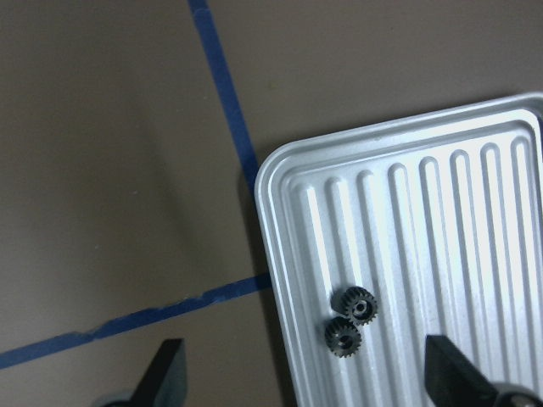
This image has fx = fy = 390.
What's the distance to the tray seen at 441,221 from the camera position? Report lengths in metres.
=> 0.250
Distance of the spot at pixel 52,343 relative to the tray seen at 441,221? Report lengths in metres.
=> 0.255
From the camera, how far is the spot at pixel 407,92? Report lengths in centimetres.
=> 23.9
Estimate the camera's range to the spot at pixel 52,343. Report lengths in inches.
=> 9.6
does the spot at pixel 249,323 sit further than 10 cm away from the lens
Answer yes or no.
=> Yes
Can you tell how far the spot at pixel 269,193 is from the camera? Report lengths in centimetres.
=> 23.7
